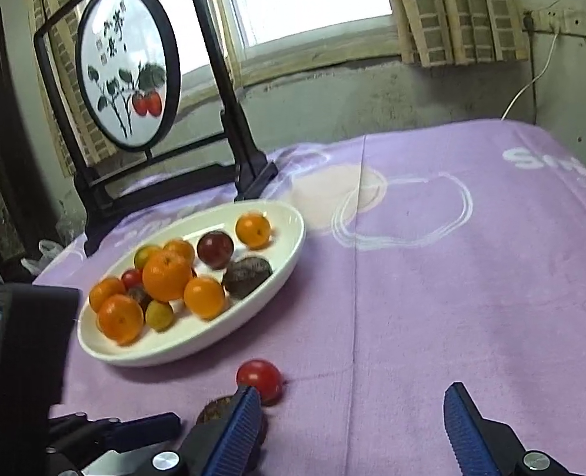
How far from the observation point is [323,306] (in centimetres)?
27.7

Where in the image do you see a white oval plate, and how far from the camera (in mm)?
(287,262), 282 mm

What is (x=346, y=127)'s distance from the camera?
43.13 inches

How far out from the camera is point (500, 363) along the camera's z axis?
174mm

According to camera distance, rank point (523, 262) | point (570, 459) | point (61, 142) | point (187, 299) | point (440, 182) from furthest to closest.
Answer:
point (61, 142) → point (440, 182) → point (187, 299) → point (523, 262) → point (570, 459)

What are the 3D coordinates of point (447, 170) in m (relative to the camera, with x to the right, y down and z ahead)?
(0.179, -0.085, 0.399)

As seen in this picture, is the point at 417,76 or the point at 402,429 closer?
the point at 402,429

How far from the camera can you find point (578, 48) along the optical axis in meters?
0.732

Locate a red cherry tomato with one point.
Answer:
(260, 379)

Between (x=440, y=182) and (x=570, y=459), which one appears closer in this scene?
(x=570, y=459)

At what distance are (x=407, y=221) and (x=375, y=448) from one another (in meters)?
0.224

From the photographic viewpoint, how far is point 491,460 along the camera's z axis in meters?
0.064

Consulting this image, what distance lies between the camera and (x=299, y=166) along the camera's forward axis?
56.5 centimetres

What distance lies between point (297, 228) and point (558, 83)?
39.65 inches

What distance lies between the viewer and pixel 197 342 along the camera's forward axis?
0.245m

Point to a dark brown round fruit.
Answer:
(216,412)

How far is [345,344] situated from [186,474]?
0.178m

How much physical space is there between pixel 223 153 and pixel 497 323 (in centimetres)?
115.1

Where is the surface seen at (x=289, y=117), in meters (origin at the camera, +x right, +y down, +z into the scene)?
(-0.020, -0.386, 1.119)

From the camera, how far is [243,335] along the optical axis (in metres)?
0.278

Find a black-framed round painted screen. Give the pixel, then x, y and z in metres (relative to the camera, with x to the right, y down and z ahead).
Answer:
[128,67], at (-0.261, -0.269, 0.478)
